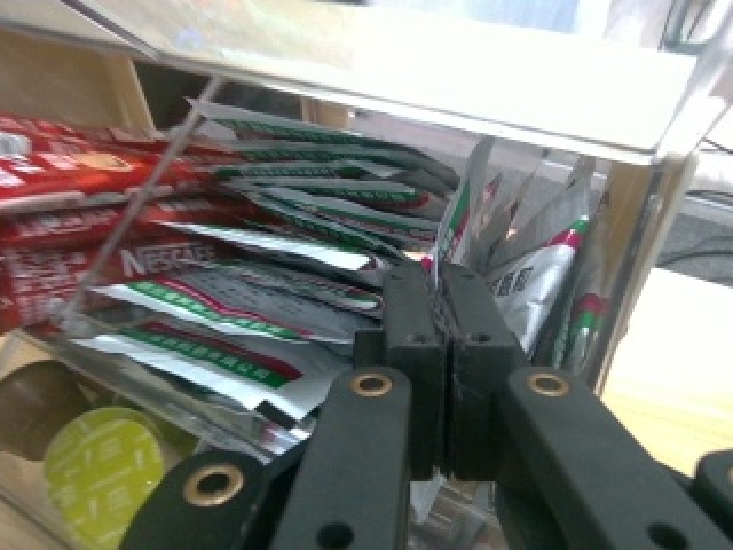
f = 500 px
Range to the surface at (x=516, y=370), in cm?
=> From where the picture was taken, the surface at (x=516, y=370) is about 7.7 cm away.
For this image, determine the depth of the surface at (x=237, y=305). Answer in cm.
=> The surface at (x=237, y=305) lies at roughly 13.9 cm from the camera.
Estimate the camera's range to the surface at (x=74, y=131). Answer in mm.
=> The distance from the camera to the surface at (x=74, y=131) is 193 mm.
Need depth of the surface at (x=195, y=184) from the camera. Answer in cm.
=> The distance between the lens and the surface at (x=195, y=184) is 16.2 cm.
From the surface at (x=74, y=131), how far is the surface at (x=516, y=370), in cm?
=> The surface at (x=516, y=370) lies at a distance from the surface at (x=74, y=131) of about 19.2 cm.
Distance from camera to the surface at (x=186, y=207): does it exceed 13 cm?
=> Yes
